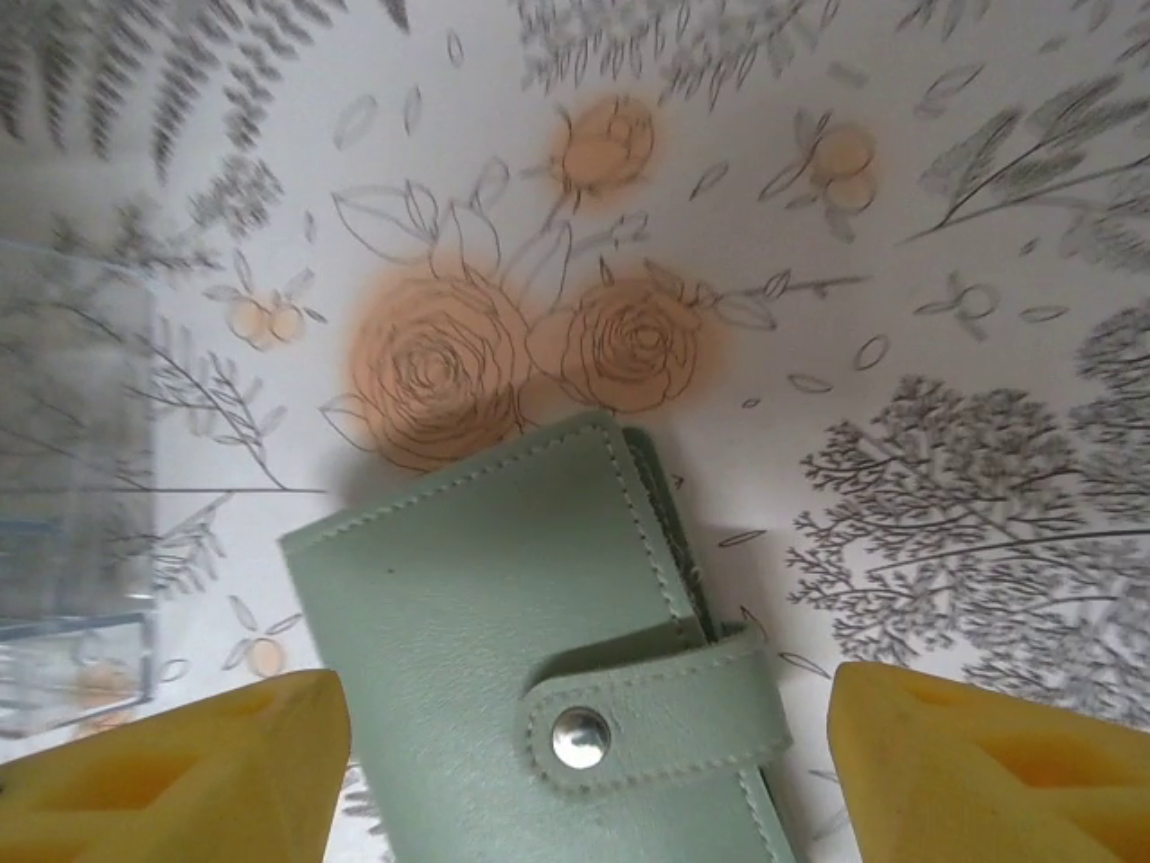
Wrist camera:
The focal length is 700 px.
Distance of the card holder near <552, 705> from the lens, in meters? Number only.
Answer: 0.117
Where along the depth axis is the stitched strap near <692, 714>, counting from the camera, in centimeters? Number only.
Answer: 11.6
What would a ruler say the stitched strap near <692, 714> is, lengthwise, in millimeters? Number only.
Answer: 44
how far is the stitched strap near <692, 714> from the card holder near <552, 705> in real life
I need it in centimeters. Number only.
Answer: 2.3
